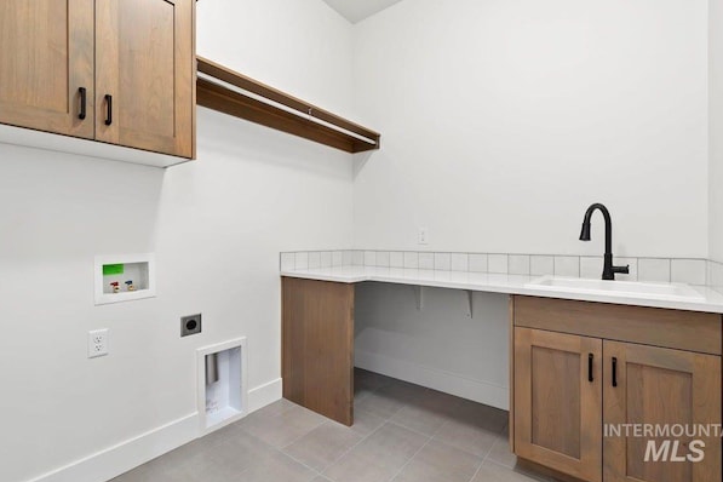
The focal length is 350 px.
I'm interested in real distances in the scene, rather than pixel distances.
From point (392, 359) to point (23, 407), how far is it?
2050 mm

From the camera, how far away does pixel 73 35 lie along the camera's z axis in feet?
3.86

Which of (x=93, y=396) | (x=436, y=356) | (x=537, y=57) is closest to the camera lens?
(x=93, y=396)

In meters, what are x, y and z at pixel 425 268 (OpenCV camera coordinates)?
(0.46, 0.19, 2.45)

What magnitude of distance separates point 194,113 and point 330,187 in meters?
1.28

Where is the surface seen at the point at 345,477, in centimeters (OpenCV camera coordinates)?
(-7, 105, 154)

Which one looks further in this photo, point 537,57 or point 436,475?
point 537,57

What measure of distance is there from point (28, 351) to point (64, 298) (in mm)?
217

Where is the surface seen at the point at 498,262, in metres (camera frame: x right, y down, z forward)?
(0.85, 0.13, 2.15)

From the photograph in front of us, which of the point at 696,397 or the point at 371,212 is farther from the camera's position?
the point at 371,212

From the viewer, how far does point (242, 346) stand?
2073 millimetres

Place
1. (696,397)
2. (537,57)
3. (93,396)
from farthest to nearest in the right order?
(537,57), (93,396), (696,397)

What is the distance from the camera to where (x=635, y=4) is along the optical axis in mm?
1713

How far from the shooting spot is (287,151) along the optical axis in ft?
7.76

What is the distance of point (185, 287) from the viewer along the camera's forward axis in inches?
71.7

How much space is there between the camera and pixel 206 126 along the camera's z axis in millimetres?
1909

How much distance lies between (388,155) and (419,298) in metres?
1.11

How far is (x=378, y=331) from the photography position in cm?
277

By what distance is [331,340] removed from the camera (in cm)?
203

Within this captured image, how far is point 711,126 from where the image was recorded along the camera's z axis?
5.00 ft

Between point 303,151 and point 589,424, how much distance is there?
219cm

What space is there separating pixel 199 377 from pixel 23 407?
2.22 ft

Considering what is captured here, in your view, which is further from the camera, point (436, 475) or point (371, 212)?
point (371, 212)
